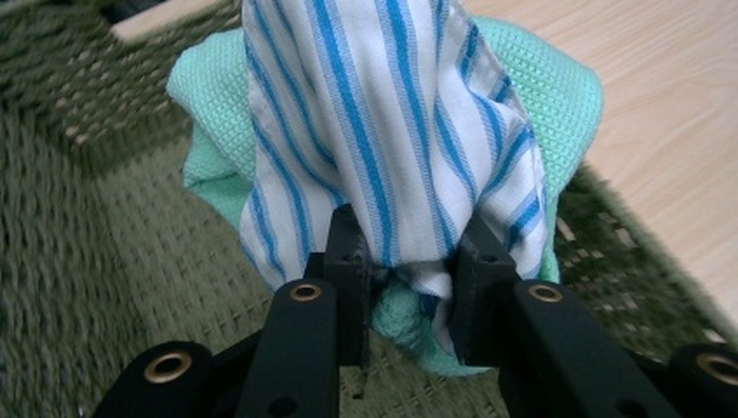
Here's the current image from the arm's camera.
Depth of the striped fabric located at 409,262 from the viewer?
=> Roughly 8.8 cm.
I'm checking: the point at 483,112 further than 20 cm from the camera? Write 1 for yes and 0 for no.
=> 0
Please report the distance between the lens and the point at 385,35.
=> It's roughly 7.6 cm from the lens.
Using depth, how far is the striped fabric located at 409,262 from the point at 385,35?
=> That's roughly 4.9 cm.
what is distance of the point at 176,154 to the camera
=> Somewhere near 30.5 cm.
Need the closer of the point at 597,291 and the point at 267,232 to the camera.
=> The point at 267,232 is nearer the lens.
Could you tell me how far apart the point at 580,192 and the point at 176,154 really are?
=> My estimate is 28.8 cm.
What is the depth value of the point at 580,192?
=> Roughly 16.8 cm.
